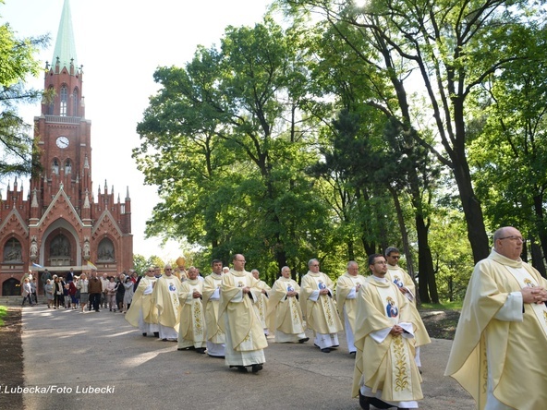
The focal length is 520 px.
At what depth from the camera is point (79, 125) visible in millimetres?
53052

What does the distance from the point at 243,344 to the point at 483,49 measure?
11.7m

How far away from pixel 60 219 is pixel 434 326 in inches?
1685

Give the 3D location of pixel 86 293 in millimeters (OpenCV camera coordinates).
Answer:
(-8962, 4225, 24720)

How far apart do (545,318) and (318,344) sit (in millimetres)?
7214

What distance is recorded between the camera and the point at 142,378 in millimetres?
7749

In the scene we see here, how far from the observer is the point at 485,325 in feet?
15.2

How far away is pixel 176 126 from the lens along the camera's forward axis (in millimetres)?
26073

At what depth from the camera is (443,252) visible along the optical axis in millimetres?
35001

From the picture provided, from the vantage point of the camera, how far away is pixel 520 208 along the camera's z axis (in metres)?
20.8

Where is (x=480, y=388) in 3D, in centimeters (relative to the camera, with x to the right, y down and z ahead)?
(188, 166, 475)

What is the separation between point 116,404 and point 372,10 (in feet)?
48.1

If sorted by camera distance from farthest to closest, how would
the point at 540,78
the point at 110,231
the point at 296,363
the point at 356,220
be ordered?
1. the point at 110,231
2. the point at 356,220
3. the point at 540,78
4. the point at 296,363

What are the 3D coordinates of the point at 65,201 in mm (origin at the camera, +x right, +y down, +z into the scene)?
(-19734, -307, 48838)

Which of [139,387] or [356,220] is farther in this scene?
[356,220]

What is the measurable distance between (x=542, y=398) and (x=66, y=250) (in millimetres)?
49328

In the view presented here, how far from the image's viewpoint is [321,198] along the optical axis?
85.4 ft

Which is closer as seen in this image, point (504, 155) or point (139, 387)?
point (139, 387)

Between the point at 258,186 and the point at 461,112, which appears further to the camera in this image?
the point at 258,186

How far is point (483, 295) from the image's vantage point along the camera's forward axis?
15.3ft

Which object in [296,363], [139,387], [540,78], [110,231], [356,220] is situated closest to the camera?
[139,387]

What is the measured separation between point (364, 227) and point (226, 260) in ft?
22.4

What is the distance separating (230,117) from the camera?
26.0m
